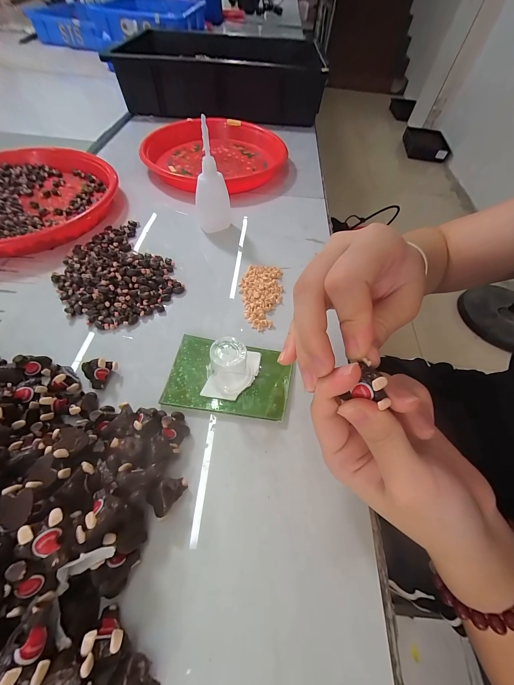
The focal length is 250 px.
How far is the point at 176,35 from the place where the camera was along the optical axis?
0.630m

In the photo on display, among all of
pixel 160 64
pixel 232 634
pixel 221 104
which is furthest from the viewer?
pixel 221 104

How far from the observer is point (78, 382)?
205 mm

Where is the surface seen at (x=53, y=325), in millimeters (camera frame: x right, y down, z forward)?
(-199, -17, 246)

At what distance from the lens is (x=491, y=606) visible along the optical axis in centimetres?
14.3

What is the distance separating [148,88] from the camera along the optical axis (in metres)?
0.533

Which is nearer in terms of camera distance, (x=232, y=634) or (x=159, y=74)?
(x=232, y=634)

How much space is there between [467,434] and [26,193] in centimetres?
69.1

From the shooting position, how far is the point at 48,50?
75.0 centimetres

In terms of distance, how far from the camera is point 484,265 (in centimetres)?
26.5

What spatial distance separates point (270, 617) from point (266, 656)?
15mm

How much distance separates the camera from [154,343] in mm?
243

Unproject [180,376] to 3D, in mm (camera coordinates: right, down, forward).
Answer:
(-66, 29, 216)

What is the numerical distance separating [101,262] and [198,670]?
0.327 meters

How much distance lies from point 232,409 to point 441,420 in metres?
0.325

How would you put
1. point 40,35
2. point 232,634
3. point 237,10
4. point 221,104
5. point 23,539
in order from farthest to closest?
point 237,10 → point 40,35 → point 221,104 → point 232,634 → point 23,539

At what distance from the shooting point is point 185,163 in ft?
1.427

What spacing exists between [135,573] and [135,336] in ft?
0.579

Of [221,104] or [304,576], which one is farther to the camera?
[221,104]

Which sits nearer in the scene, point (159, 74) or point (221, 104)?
point (159, 74)

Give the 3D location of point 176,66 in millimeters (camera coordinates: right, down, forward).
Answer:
(-153, -527, 479)

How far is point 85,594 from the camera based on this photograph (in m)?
0.136

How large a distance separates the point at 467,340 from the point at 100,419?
1.576 metres
